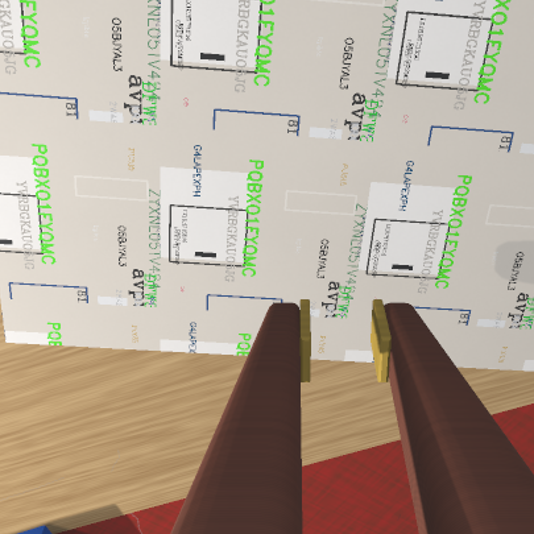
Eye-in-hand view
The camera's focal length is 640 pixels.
From the tips of the fingers, how far forward along the approach axis is the sheet of paper at 323,81 in millimeters? ~37 mm
Figure out the three-component gripper-frame offset to pixel 296,24. (in millimeters) 10 mm to the left / 58 mm up / 36 mm forward
Which direction and how far sideways to align the fingertips with the sheet of paper at 323,81 in millimeters? 3 mm to the left
